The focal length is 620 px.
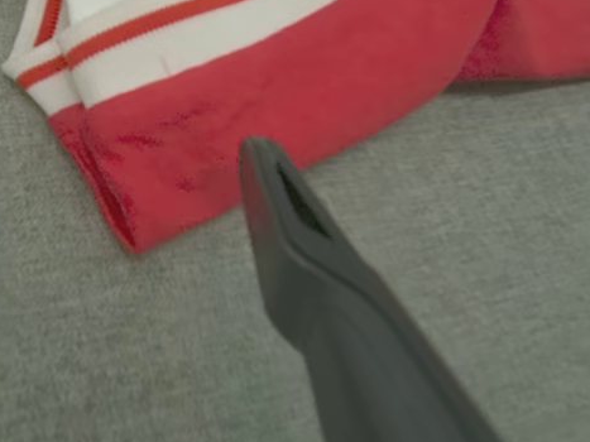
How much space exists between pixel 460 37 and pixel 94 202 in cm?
9.7

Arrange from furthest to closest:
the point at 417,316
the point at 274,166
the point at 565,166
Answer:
the point at 565,166 → the point at 417,316 → the point at 274,166

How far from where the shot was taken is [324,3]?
0.491 ft

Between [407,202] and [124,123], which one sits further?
[407,202]

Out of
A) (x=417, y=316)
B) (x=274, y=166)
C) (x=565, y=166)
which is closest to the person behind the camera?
(x=274, y=166)

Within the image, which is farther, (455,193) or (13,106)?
(455,193)

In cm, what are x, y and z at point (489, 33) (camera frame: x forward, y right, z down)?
(17.4, 4.8, -4.8)

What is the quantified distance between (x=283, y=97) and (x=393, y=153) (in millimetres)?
37

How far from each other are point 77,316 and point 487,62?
0.406ft

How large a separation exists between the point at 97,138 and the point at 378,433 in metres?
0.074

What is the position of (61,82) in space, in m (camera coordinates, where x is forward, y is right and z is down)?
(0.121, -0.047, -0.028)

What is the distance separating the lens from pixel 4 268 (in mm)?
110

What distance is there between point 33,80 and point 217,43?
0.134ft

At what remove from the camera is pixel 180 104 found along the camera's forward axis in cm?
12.2

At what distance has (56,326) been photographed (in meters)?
0.112

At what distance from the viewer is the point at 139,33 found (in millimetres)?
123

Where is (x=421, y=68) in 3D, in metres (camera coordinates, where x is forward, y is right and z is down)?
(0.156, 0.029, -0.036)

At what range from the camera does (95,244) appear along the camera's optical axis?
12.0 cm

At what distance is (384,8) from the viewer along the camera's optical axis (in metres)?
0.157

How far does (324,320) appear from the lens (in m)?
0.082

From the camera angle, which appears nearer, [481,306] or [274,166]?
[274,166]

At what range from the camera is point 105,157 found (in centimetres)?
11.8

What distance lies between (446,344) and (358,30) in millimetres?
71
